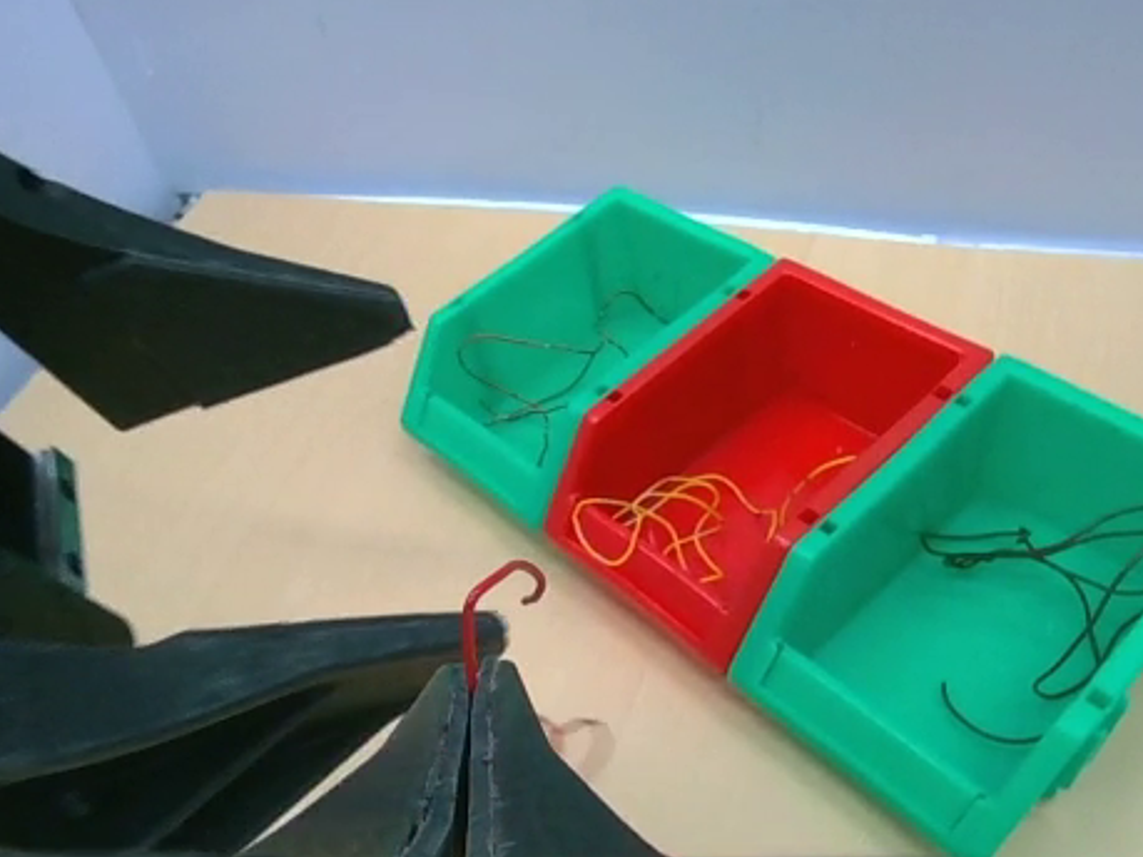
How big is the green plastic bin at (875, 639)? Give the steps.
Actual span ≈ 18.3 cm
Edge pixels: (845, 768), (1142, 419)
Span in the image = √((1142 − 845)² + (768 − 419)²) = 458 px
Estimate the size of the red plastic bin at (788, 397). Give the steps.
Actual span ≈ 18.2 cm
Edge pixels: (616, 590), (866, 296)
Span in the image = √((866 − 616)² + (590 − 296)²) = 386 px
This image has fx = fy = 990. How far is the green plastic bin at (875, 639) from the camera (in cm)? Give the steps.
Distance = focal length × actual span ÷ span in the image = 990 × 18.3 ÷ 458 = 39.6 cm
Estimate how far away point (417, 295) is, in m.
0.669
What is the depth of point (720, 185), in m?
0.638
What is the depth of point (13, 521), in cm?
20.4
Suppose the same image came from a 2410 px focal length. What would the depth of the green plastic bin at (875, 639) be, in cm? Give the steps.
Distance = focal length × actual span ÷ span in the image = 2410 × 18.3 ÷ 458 = 96.3 cm
